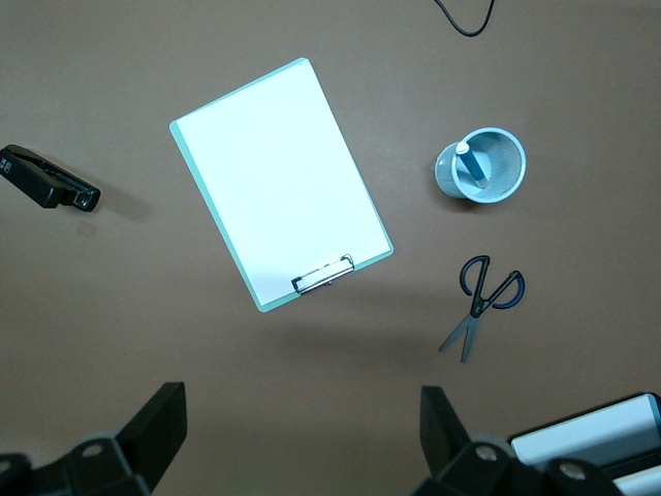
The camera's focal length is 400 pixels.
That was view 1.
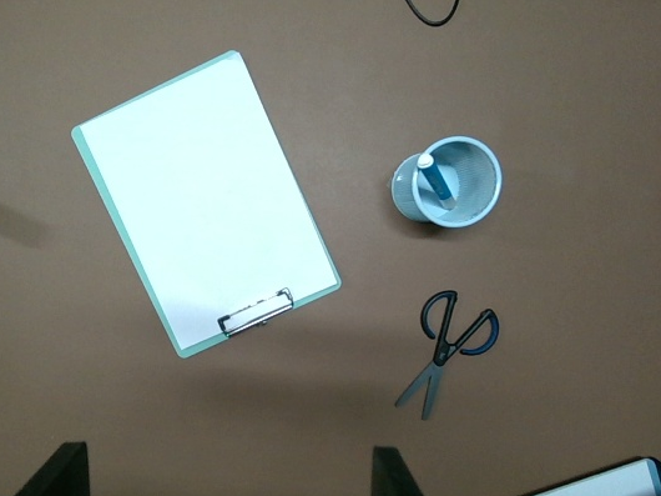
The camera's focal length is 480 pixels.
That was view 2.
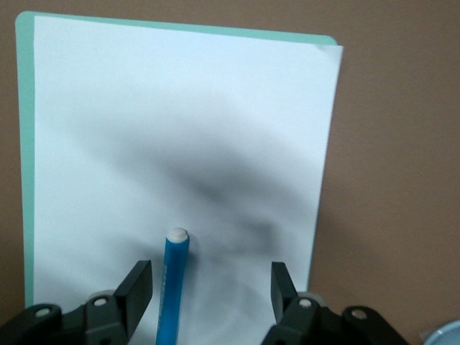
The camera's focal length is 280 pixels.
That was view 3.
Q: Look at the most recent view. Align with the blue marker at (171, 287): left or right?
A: Left
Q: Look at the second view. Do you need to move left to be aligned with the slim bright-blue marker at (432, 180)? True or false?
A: False
